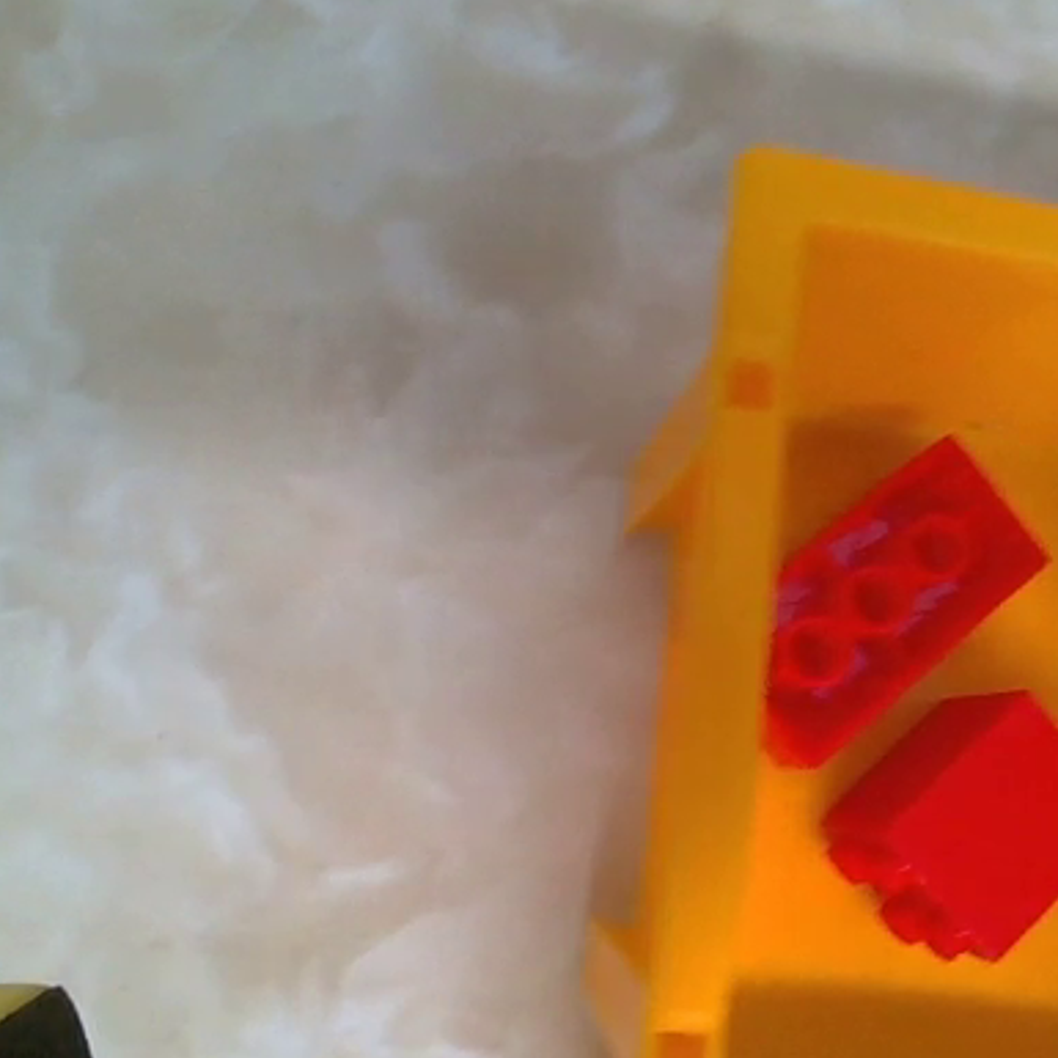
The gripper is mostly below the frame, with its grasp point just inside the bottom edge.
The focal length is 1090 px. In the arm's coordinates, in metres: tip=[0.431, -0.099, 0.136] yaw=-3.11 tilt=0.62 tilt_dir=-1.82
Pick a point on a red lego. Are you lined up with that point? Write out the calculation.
Red lego: at (883, 594)
Going straight down, the gripper lands at: (493, 910)
Error right in the picture ≈ 0.070 m
Error up in the picture ≈ 0.060 m
Picture right, in the arm's axes = (cos(yaw), sin(yaw)) = (cos(-3.11), sin(-3.11)) = (-1.000, -0.032)
Picture up, in the arm's axes = (-sin(yaw), cos(yaw)) = (0.032, -1.000)
Move = error right × picture right + error up × picture up = 0.070 × (-1.000, -0.032) + 0.060 × (0.032, -1.000) = (-0.068, -0.062) m
Target = tip + move = (0.431, -0.099) + (-0.068, -0.062) = (0.363, -0.161) m
Distance to move = √((-0.068)² + (-0.062)²) = 0.092 m
Lined up (within 0.02 m)? 0.092 ≥ 0.02, so no
